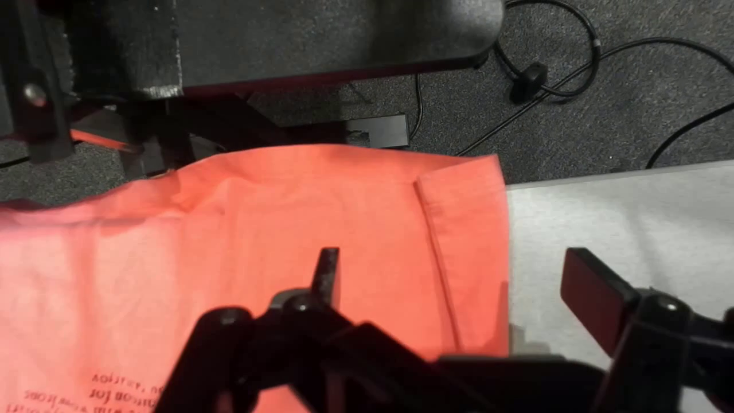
Query: From where the camera stands, is the spot at (412, 378) or the shirt near (355, 212) closer?
A: the spot at (412, 378)
B: the shirt near (355, 212)
Result: A: the spot at (412, 378)
Query: What depth does the camera see the spot at (155, 96) at?
A: 18.9 centimetres
B: 10.4 centimetres
Result: A: 18.9 centimetres
Query: How distant is the shirt near (355, 212) from the spot at (246, 172)?
A: 4.3 centimetres
B: 6.6 centimetres
Result: B: 6.6 centimetres
Query: How far from the spot at (627, 215) is the spot at (435, 77)?
A: 90.8 centimetres
B: 49.9 centimetres
Result: A: 90.8 centimetres
Query: From this vantage point, how far off is the spot at (70, 379)?
A: 40.3 centimetres
B: 15.2 centimetres
C: 24.7 centimetres
D: 65.5 centimetres
Result: C: 24.7 centimetres
Query: For this image, determine the depth of the spot at (246, 172).
A: 11.9 centimetres
B: 24.0 centimetres
C: 5.9 centimetres
D: 48.6 centimetres
Result: B: 24.0 centimetres
Query: What's the distance to the spot at (435, 77) from the camera position?
A: 107.5 centimetres
B: 63.1 centimetres
C: 311.5 centimetres
D: 183.0 centimetres
Result: A: 107.5 centimetres
Query: Q: distance between the spot at (155, 96) and the spot at (70, 379)?
A: 10.4 centimetres
B: 31.3 centimetres
C: 6.0 centimetres
D: 18.0 centimetres
Result: D: 18.0 centimetres
